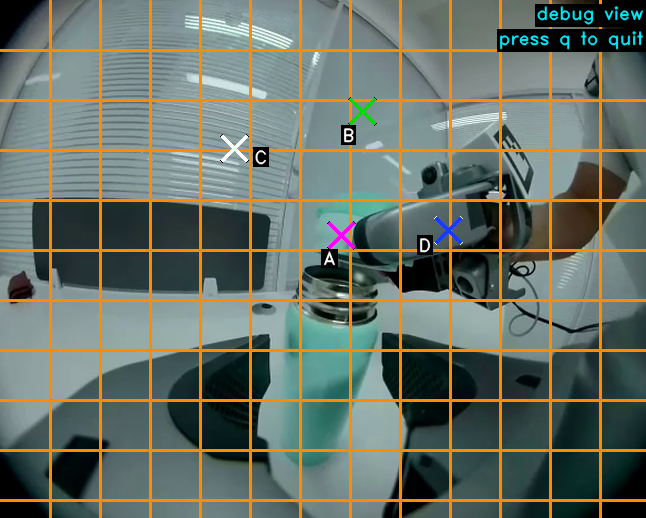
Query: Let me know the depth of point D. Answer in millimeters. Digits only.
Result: 68
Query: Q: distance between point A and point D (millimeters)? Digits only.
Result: 53
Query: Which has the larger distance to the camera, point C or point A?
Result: point C
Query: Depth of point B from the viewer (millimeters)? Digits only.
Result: 604
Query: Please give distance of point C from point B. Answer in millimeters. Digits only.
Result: 595
